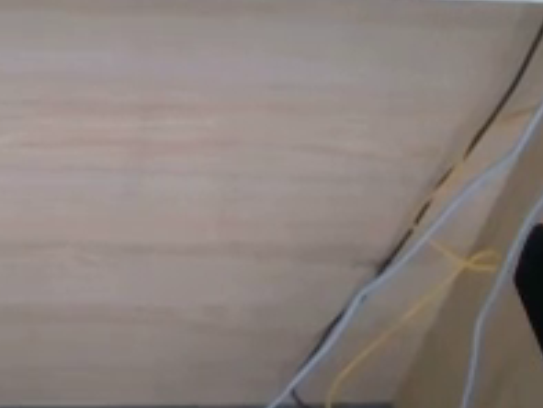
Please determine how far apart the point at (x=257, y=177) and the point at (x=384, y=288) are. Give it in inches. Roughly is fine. 10 in
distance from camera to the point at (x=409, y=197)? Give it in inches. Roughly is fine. 43 in
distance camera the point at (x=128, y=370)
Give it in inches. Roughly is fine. 48 in
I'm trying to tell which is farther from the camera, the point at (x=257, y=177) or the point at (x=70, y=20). the point at (x=257, y=177)
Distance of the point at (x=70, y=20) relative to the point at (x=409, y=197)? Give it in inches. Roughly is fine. 17 in
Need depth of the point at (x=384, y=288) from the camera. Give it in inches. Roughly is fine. 46 in
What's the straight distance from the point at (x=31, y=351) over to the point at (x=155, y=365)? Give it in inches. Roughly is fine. 7 in
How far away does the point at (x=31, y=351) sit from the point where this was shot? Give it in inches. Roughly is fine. 45 in
